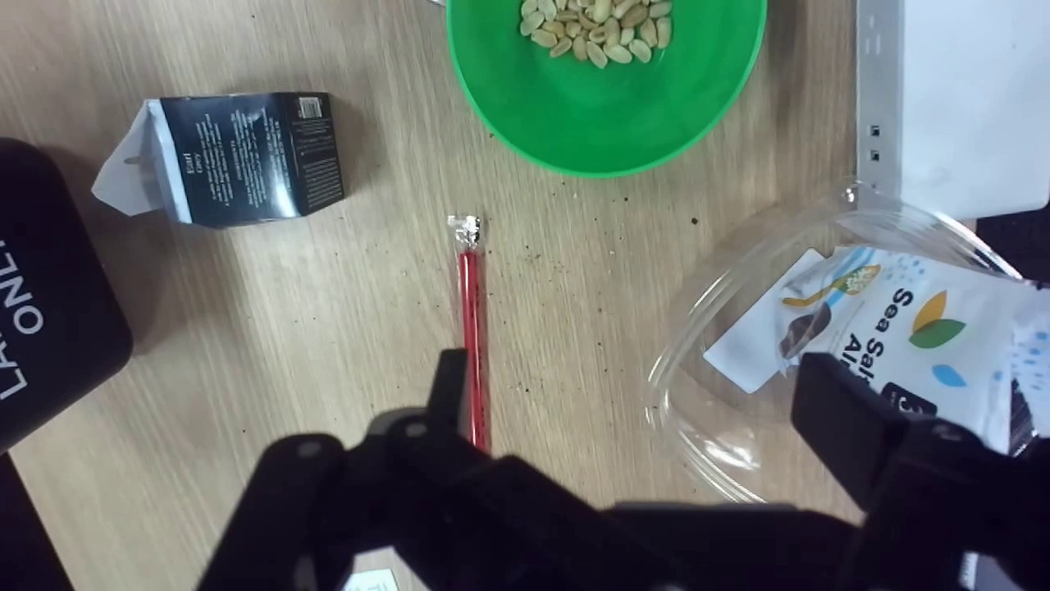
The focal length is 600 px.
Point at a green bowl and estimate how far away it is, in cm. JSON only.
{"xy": [600, 124], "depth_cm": 35.6}
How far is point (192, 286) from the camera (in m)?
0.433
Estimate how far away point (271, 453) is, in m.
0.106
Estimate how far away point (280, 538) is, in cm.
8.6
